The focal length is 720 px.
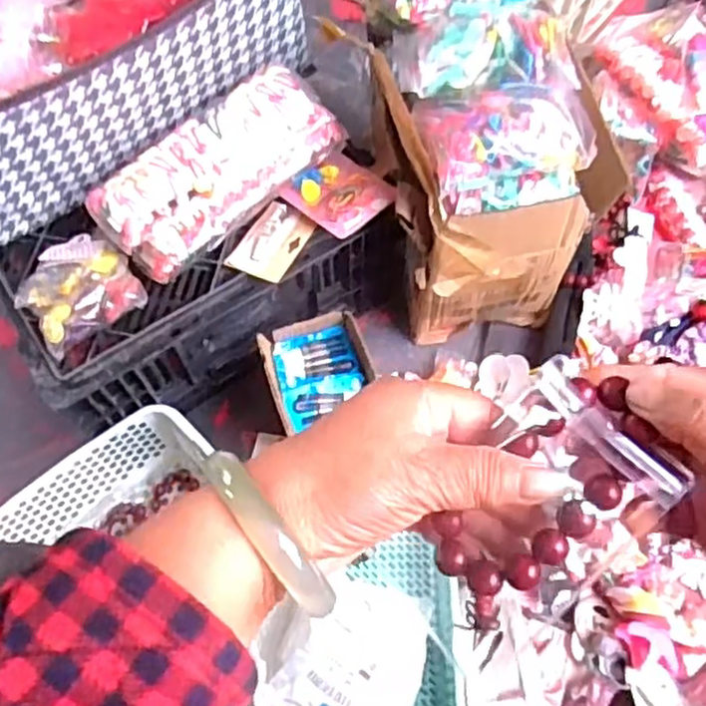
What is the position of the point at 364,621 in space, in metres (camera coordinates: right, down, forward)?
(0.010, 0.231, 0.621)

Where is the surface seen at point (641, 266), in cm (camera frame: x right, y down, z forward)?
(34.3, -10.2, 85.6)

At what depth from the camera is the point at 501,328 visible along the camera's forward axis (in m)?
0.856

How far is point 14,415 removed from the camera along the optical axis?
2.738ft

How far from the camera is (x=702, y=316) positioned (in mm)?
840

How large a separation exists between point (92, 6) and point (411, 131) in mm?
297

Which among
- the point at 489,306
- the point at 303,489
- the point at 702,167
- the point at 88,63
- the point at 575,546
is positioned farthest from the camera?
the point at 702,167

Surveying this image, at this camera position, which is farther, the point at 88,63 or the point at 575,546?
the point at 575,546

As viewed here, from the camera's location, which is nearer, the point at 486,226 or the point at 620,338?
the point at 486,226

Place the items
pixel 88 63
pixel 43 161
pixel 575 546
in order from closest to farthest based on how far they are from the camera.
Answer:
pixel 88 63, pixel 43 161, pixel 575 546

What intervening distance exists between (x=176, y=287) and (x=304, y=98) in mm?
214

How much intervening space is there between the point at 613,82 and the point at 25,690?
0.925 m

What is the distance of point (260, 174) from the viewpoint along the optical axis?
662 millimetres

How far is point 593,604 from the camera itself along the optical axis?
70.5 centimetres

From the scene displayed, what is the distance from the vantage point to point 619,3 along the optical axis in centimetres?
110.1

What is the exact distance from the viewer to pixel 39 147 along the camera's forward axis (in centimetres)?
60.2

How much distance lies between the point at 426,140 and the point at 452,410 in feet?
1.244

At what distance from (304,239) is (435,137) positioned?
0.162 m

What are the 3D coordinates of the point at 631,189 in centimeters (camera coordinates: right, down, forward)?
(35.2, -20.6, 91.0)

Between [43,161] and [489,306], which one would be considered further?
[489,306]

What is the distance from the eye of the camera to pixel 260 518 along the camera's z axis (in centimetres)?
25.8

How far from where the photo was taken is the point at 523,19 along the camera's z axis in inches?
24.32

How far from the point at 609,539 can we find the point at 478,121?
418mm
